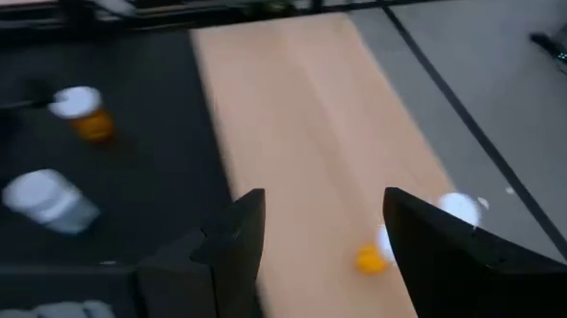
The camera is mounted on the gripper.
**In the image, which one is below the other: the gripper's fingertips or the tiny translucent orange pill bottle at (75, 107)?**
The gripper's fingertips appear below the tiny translucent orange pill bottle at (75, 107) in the image.

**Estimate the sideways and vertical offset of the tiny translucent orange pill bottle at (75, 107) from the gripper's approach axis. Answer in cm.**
To center the tiny translucent orange pill bottle at (75, 107) on the tool axis, the gripper moves 27.9 centimeters left and 3.3 centimeters down.

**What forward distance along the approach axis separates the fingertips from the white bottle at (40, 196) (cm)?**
17.2 centimeters more.

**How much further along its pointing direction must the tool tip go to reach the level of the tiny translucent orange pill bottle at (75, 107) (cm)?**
The tiny translucent orange pill bottle at (75, 107) is 27.5 centimeters ahead.

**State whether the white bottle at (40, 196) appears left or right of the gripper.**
Left, that's it.

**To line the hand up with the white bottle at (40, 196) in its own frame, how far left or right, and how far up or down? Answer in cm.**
In gripper coordinates, pointing the fingers straight at the white bottle at (40, 196) calls for a shift of 26.1 centimeters left and 9.8 centimeters down.

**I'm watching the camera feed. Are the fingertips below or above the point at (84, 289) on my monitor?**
In the shot, the fingertips are above the point at (84, 289).

